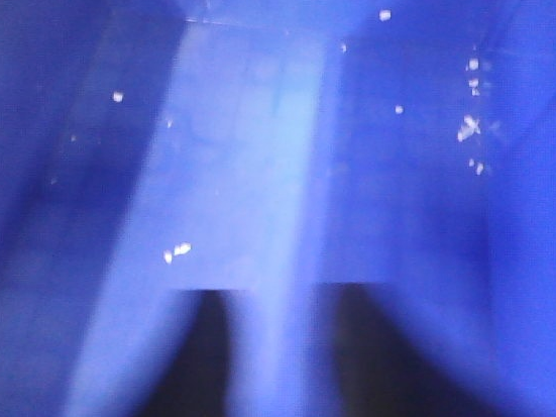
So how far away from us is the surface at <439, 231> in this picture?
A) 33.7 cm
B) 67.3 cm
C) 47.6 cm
A
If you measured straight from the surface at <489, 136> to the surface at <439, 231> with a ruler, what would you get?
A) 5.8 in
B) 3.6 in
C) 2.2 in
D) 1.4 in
B
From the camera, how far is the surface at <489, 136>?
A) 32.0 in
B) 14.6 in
B
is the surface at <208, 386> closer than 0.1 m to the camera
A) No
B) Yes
B
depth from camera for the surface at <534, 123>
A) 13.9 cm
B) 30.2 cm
B
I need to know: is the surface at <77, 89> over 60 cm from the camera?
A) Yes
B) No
B
